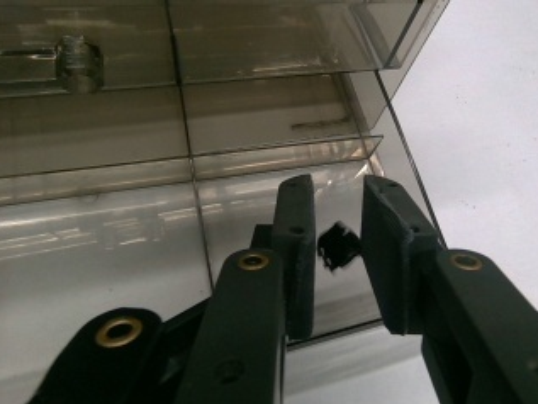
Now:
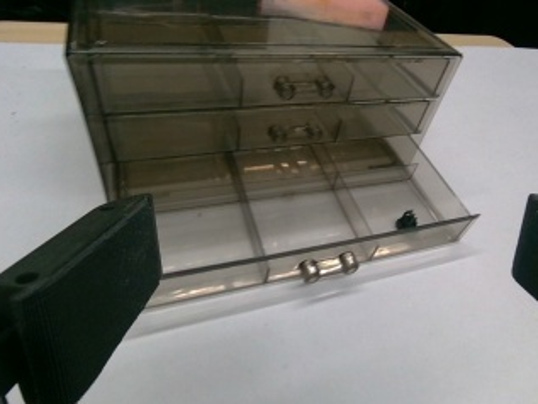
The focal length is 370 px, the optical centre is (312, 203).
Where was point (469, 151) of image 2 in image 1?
[498, 97]
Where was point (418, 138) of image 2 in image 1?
[393, 78]
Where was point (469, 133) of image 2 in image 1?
[506, 57]
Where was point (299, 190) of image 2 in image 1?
[118, 181]
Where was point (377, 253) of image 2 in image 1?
hidden
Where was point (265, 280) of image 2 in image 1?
out of view
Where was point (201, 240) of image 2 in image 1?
out of view
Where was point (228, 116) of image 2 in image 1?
out of view
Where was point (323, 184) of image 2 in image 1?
[176, 167]
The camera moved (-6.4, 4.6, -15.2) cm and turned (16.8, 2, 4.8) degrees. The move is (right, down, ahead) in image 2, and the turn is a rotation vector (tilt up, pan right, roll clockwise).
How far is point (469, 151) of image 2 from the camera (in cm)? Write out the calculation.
Same point in image 1: (498, 97)
Lens distortion: small
Without the rotation = (498, 97) rotated by (-16.8, -2, -4.8) degrees = (470, 195)
Disparity in y = 195 - 151 = 44 px
Pixels from centre = 195 - 203 = -8 px
Depth = (focal length × move down - pixels from centre × move ahead) / disparity = (370 × 4.6 - (-8) × (-15.2)) / 44 = (1702 - 121.6) / 44 = 1580.4 / 44 = 35.9 cm
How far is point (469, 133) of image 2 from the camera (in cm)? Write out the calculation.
Same point in image 1: (506, 57)
Lens distortion: small
Without the rotation = (506, 57) rotated by (-16.8, -2, -4.8) degrees = (469, 160)
Disparity in y = 160 - 133 = 27 px
Pixels from centre = 160 - 203 = -43 px
Depth = (focal length × move down - pixels from centre × move ahead) / disparity = (370 × 4.6 - (-43) × (-15.2)) / 27 = (1702 - 653.6) / 27 = 1048.4 / 27 = 38.8 cm
